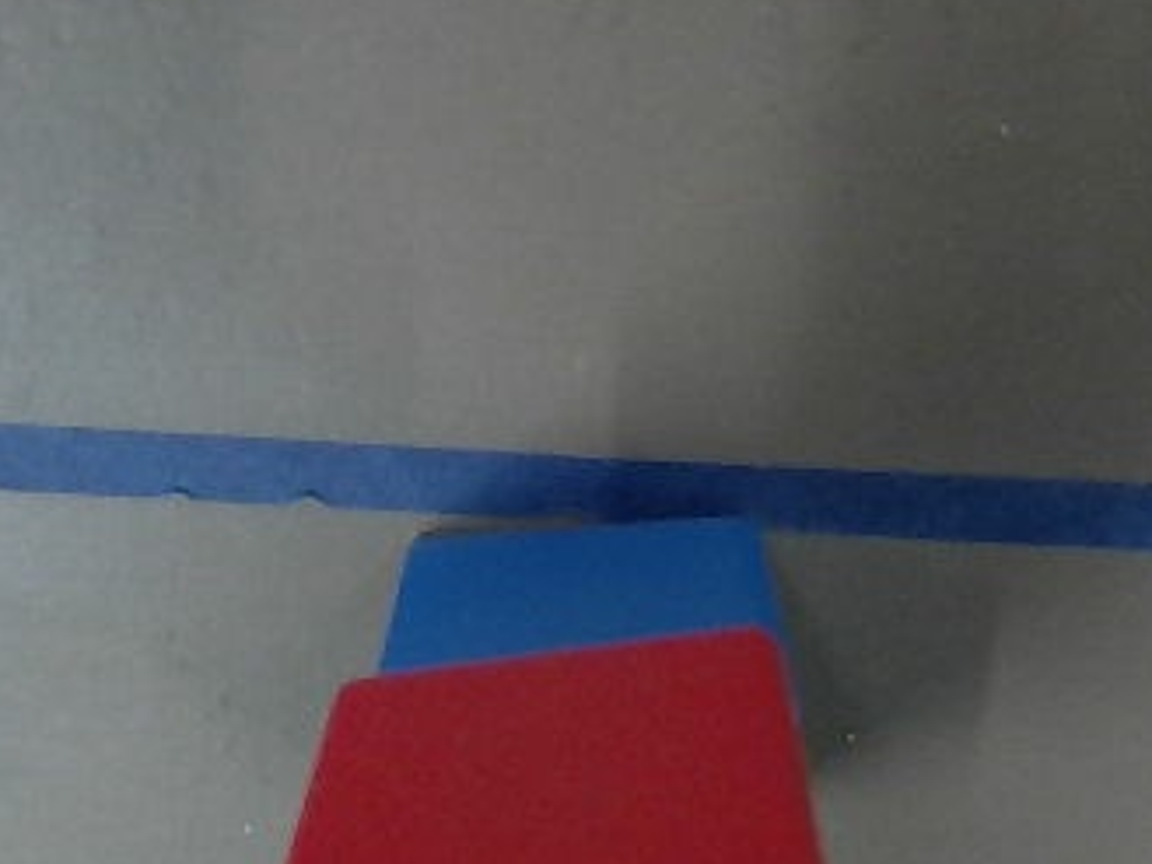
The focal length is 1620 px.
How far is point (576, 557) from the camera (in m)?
0.214
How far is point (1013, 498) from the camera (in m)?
0.218
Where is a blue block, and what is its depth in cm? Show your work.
Position in the image: (481, 592)
Opposite edges: (396, 604), (769, 576)
Span in the image = √((769 - 396)² + (604 - 576)²) = 374 px
Physical span ≈ 4.8 cm
Distance = focal length · physical span / span in the image = 1620 · 4.8 / 374 = 20.8 cm
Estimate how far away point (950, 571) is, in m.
0.224
